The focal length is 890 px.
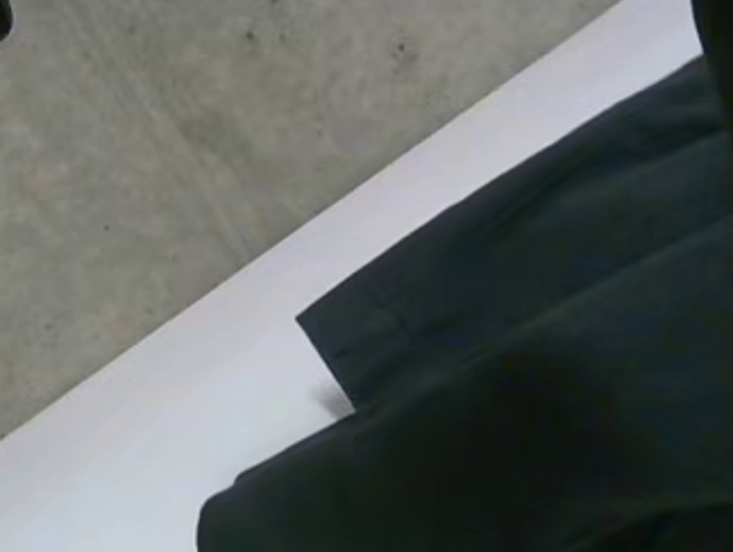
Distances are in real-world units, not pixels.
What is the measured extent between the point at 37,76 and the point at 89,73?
0.130ft

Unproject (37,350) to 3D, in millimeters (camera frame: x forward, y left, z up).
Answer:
(688, 258, -59)

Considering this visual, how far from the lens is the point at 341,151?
2.601 feet

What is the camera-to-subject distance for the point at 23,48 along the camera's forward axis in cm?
65.1

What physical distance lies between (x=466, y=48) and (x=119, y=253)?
1.224 feet

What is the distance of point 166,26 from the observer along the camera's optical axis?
70.0 cm

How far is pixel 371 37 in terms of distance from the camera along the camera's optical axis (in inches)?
30.98

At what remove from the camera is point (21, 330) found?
0.68 meters

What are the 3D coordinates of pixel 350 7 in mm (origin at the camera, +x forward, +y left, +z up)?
(772, 14, 235)

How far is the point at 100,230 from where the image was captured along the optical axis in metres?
0.70

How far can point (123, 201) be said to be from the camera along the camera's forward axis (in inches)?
27.79

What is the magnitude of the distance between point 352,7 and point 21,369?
1.348ft

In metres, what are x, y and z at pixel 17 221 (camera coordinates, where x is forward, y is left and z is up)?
(0.669, 0.268, 0.042)

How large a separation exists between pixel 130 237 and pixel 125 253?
0.044ft

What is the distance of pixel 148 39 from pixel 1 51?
11.3 cm

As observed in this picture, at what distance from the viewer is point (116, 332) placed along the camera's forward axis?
71.7 cm

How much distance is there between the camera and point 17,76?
2.140ft
